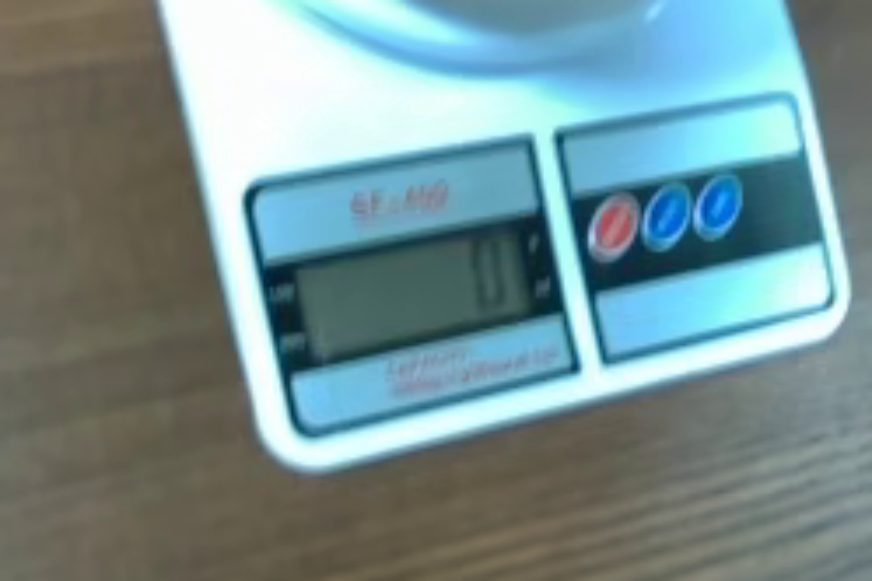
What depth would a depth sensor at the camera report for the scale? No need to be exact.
26 cm
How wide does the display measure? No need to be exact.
2 cm
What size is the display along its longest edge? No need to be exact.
5 cm
